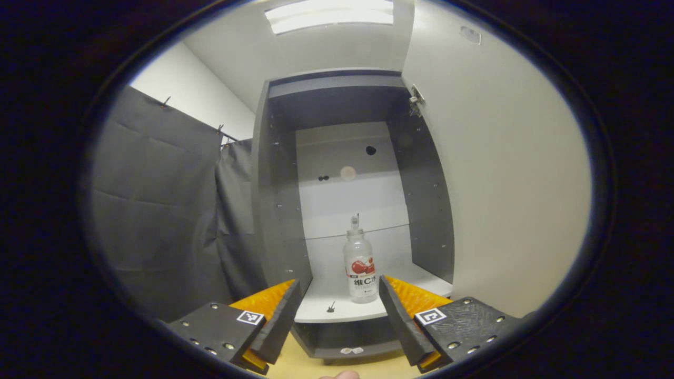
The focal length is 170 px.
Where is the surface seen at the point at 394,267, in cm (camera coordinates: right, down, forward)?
(22.7, 33.6, 57.1)

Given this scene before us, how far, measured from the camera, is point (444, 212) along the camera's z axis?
0.358 m

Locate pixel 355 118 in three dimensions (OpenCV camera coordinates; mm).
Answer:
(73, -328, 602)

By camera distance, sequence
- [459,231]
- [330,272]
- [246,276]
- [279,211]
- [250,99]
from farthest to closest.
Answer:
[250,99] > [246,276] > [330,272] > [279,211] > [459,231]

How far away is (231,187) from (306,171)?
0.713 metres

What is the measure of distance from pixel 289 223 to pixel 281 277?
0.600 ft

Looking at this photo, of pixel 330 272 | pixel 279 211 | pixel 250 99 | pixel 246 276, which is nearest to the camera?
pixel 279 211

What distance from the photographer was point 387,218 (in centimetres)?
61.8

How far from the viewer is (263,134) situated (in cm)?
32.9

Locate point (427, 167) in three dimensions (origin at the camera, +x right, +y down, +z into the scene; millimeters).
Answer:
(253, -79, 415)

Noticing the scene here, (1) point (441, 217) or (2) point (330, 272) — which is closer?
(1) point (441, 217)

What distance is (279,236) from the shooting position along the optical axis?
1.184 feet

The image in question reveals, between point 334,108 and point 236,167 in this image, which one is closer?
point 334,108

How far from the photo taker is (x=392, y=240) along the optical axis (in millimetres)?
607

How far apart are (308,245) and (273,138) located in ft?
1.461

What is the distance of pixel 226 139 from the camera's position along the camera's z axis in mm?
1218

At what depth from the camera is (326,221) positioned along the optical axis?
0.618m

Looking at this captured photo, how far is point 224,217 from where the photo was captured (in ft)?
3.043

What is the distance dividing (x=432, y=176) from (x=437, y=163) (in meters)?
0.053

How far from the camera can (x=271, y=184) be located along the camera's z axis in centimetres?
36.0

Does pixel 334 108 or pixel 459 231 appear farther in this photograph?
pixel 334 108

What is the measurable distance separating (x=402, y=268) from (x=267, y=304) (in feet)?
1.958

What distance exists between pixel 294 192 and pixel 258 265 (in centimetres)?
68.6
